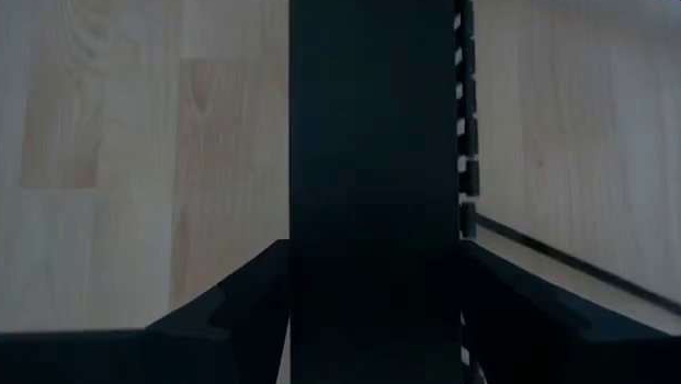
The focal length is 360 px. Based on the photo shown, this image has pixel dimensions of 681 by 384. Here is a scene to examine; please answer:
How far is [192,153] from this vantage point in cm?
18.6

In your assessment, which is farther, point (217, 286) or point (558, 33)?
point (558, 33)

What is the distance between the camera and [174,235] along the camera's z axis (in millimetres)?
182

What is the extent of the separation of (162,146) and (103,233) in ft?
0.178

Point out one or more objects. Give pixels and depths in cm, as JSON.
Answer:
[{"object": "flat black lid", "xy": [371, 158], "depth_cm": 10.6}]

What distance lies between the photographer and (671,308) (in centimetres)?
15.9

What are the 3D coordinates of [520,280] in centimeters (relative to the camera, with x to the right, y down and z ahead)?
(3.9, 1.9, 7.6)

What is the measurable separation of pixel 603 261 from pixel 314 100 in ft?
0.504

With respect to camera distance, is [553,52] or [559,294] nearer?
[559,294]

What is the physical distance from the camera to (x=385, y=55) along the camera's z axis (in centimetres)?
11.0

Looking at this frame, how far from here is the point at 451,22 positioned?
0.366ft

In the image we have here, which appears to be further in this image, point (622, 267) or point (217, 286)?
point (622, 267)

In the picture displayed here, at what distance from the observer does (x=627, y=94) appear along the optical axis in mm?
172

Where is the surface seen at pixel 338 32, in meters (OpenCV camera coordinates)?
(-0.001, -0.050, 0.112)

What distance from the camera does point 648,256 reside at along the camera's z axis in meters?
0.162

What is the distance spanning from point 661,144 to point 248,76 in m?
0.207

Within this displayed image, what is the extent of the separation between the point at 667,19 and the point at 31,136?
0.337 meters

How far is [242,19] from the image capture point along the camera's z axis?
19.3 centimetres
